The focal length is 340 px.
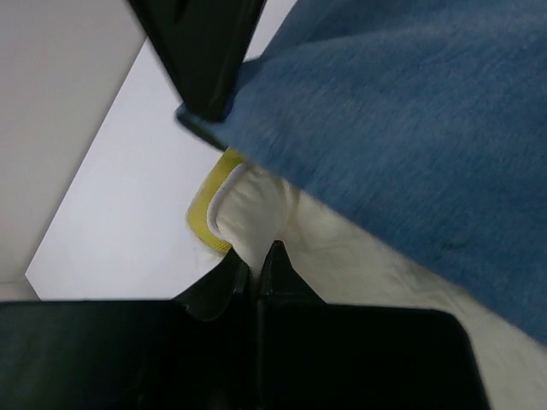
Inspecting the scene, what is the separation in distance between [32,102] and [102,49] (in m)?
0.114

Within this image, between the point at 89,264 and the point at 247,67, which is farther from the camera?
the point at 89,264

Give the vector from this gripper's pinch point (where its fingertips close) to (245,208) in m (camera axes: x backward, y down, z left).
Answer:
(0.024, -0.016, 0.004)

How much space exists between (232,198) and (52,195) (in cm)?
52.6

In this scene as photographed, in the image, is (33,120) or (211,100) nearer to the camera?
(211,100)

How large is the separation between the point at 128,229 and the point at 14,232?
0.206 metres

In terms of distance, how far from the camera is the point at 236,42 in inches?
4.08

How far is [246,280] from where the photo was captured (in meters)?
0.097

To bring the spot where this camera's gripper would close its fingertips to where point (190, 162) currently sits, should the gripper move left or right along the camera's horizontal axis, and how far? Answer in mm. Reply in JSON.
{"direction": "left", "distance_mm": 101}

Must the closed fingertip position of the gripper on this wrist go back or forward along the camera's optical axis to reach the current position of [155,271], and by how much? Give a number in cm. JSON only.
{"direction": "forward", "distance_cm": 30.2}

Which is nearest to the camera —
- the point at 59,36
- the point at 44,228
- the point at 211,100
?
the point at 211,100

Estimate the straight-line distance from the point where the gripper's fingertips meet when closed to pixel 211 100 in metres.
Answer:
0.065

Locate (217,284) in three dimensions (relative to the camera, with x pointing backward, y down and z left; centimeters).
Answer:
(-9.1, 2.1, 1.5)

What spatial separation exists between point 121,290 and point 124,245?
65 millimetres

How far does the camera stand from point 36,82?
0.415 meters

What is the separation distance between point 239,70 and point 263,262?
6.5 centimetres

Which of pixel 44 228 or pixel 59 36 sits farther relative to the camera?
pixel 44 228

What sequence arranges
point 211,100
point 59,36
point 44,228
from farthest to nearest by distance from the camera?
point 44,228 > point 59,36 > point 211,100

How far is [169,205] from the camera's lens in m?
0.445

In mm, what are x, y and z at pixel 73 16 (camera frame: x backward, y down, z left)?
(-402, -232, 242)

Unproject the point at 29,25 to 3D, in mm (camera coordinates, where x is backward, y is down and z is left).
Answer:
(-377, -207, 276)

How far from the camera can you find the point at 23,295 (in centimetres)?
56.9

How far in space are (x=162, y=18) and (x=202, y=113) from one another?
0.103 ft

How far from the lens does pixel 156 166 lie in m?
0.458

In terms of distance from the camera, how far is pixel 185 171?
0.436 m

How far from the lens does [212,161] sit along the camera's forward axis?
16.41 inches

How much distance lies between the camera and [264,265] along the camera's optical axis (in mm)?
110
